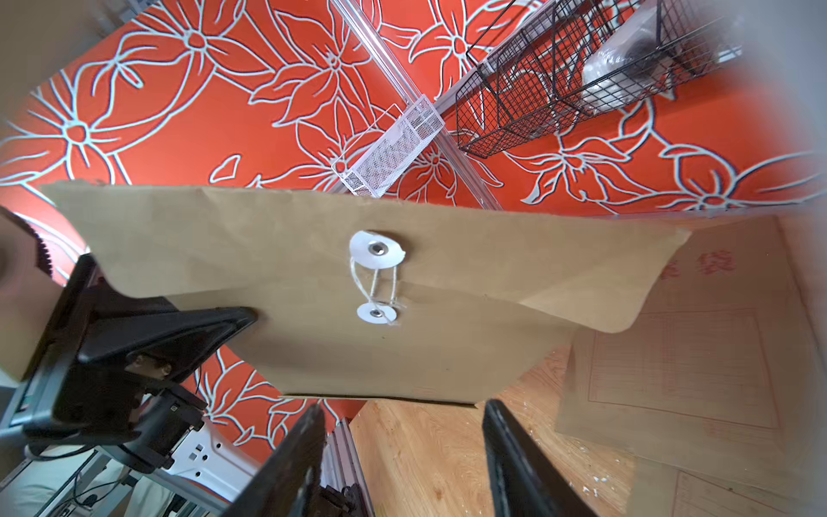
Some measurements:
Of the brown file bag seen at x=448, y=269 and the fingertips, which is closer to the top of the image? the brown file bag seen at x=448, y=269
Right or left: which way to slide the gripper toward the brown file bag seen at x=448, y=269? right
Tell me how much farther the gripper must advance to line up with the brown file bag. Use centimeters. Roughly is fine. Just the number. 5
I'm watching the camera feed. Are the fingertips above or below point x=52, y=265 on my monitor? below
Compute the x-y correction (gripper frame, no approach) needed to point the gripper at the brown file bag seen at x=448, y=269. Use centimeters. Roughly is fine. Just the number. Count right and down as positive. [2, -3]
